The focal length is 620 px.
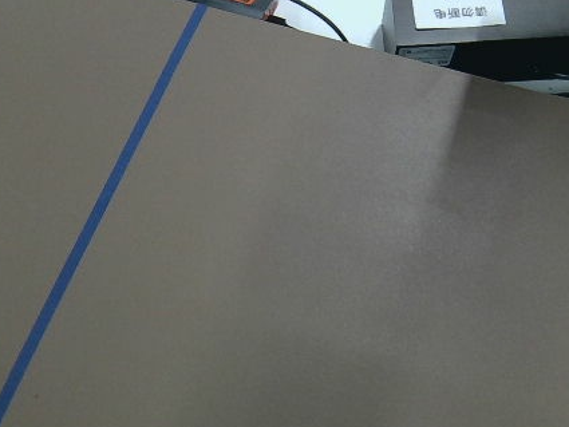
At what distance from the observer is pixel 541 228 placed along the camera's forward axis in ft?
1.472

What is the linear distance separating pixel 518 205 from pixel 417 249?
0.083 metres

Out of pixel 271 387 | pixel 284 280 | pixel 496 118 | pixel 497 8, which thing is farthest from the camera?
pixel 497 8

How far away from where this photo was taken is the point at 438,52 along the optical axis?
1.844 feet

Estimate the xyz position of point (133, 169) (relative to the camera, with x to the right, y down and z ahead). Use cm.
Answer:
(-11.8, -3.4, 48.4)

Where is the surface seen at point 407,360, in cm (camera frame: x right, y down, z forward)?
(8.4, 10.1, 41.9)

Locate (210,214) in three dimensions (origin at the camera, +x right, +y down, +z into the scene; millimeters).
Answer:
(-56, 1, 466)

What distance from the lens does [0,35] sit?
537 millimetres

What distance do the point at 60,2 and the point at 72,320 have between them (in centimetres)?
28.6

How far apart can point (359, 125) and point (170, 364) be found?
0.757 feet

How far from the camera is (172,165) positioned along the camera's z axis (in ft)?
1.585

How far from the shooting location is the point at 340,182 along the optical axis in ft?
1.543

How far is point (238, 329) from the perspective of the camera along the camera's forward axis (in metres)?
0.433

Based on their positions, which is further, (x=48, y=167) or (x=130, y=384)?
(x=48, y=167)

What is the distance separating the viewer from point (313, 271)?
446mm

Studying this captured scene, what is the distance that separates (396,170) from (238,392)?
0.201 meters

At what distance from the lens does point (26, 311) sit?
1.462 feet

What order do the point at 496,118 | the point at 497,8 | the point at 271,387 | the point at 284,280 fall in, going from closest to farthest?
the point at 271,387, the point at 284,280, the point at 496,118, the point at 497,8

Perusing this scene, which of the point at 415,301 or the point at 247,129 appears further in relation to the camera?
the point at 247,129

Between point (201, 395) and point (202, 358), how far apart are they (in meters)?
0.026

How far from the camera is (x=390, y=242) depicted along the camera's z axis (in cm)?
45.1

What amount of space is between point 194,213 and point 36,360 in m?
0.154

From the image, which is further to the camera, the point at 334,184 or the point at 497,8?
the point at 497,8
